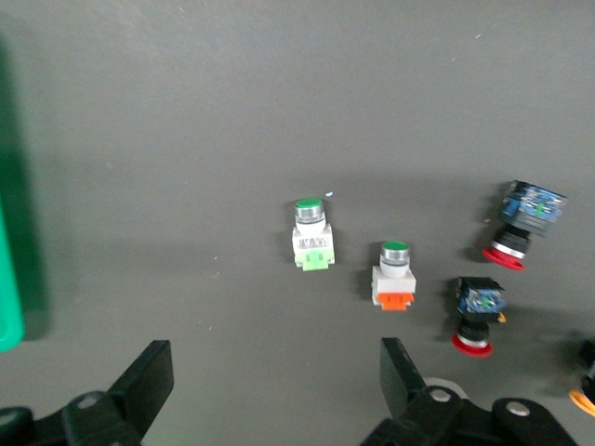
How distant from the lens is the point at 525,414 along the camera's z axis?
9.3cm

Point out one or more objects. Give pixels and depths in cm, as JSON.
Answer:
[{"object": "green-based button", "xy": [312, 234], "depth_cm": 32.6}]

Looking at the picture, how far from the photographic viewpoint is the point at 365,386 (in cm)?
41.9

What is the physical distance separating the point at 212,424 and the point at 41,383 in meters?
0.211

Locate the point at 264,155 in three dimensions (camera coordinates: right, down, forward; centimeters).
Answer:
(-3.3, -6.5, 32.8)

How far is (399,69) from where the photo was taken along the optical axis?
300 mm

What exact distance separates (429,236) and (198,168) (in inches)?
9.07

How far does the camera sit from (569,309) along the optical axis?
37.6cm

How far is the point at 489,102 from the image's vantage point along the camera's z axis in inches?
12.09

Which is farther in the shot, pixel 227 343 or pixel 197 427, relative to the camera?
pixel 197 427

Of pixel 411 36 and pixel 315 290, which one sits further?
pixel 315 290

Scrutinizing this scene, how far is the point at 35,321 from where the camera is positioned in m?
0.397

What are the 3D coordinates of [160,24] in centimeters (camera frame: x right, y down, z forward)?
(-11.5, -16.6, 29.3)

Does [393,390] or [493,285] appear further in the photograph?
[493,285]

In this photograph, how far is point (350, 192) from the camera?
33.8cm

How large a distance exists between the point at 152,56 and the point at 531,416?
0.339 m

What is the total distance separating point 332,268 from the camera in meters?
0.367

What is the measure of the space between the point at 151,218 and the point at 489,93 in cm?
32.9
